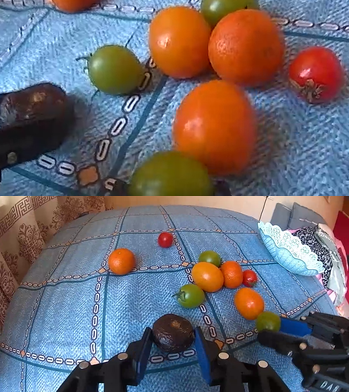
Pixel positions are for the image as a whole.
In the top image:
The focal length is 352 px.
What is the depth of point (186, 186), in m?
0.110
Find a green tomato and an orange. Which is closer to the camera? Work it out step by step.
Green tomato: pixel (170, 189), depth ≈ 10.9 cm
Orange: pixel (215, 126), depth ≈ 13.3 cm
Comparison: 10.9 < 13.3
Closer to the camera: green tomato
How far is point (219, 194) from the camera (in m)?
0.111
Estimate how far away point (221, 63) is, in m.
0.165
